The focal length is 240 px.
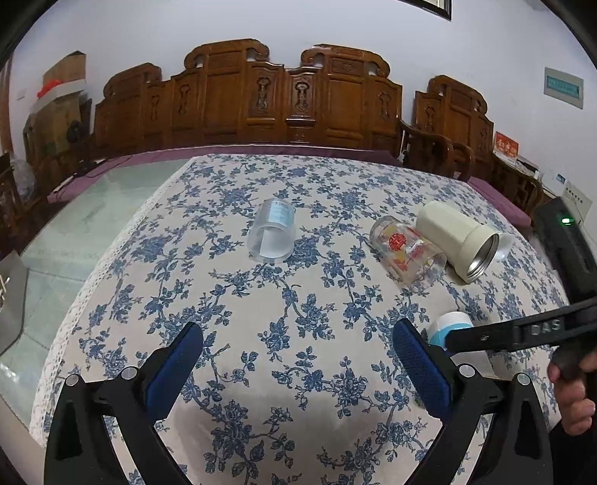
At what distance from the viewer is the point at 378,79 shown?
1091mm

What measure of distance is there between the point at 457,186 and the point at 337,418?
81.0 cm

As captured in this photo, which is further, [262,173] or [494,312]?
[262,173]

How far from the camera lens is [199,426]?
13.8 cm

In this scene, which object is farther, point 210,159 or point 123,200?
point 210,159

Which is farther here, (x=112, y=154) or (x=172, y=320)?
(x=112, y=154)

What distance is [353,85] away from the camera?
44.07 inches

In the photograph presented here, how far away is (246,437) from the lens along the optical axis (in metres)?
0.137

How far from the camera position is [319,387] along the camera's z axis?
17.9cm

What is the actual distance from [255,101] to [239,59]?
0.302 m

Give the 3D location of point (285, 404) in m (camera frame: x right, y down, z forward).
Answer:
(-0.011, 0.136, 0.165)

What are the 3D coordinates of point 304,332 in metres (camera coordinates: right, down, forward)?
(0.006, 0.091, 0.227)

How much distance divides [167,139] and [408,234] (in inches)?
58.20

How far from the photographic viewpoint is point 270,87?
1.126 m

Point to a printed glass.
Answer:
(408, 252)

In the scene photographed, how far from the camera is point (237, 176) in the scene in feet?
1.750

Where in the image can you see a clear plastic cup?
[271,236]

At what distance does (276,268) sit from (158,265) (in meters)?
0.167

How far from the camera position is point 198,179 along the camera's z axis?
1.689 feet

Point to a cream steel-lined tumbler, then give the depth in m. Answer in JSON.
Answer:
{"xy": [458, 239], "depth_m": 0.281}
